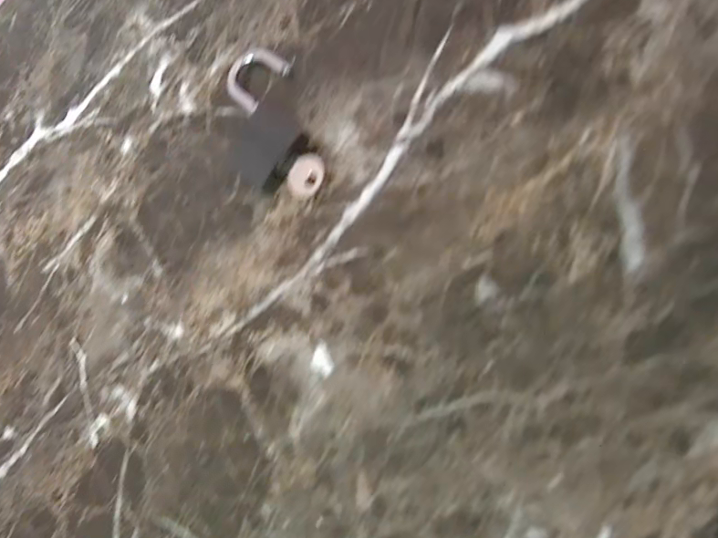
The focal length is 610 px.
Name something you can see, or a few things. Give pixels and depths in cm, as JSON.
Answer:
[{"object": "small black padlock", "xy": [265, 143], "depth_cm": 27.1}]

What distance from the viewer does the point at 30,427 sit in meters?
0.307

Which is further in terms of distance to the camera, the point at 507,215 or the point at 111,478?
the point at 111,478

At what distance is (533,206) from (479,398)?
0.067 metres

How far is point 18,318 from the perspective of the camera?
1.066ft

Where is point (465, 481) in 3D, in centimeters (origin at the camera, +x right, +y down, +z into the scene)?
(3.3, 6.8, 23.0)

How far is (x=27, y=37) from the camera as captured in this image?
1.217 ft

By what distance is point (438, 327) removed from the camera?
0.243m

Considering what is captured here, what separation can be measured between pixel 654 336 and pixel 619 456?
0.121 ft

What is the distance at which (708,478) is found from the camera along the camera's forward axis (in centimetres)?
20.9

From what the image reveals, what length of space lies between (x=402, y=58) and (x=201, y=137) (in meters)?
0.105

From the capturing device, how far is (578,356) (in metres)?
0.226

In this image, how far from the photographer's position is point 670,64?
0.764 ft

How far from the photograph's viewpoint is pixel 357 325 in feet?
0.832

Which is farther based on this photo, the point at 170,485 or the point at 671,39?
the point at 170,485

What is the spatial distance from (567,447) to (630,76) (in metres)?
0.120

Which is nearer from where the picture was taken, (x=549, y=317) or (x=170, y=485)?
(x=549, y=317)

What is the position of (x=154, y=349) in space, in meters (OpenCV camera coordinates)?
(-0.100, 0.037, 0.286)
